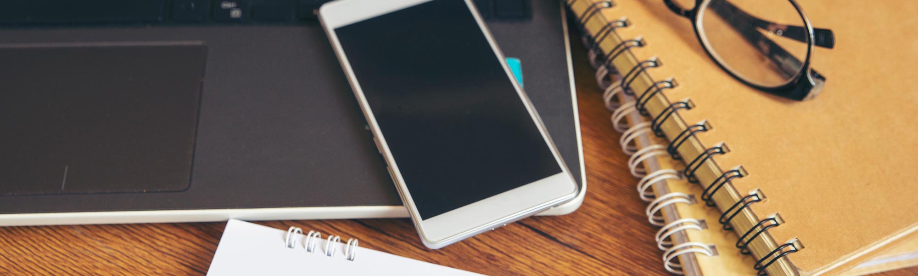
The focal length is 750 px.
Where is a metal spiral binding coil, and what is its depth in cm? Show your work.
Pixel: (315, 241)
Edge pixels: (283, 235), (356, 249)
Size in the image = sqrt((356 - 283)^2 + (249 - 235)^2) = 74 px
True size ≈ 3.2 cm
Depth = focal length * true size / size in the image = 750 * 3.2 / 74 = 32.4 cm
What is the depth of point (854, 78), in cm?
34.4
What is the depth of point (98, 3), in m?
0.382
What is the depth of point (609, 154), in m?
0.371
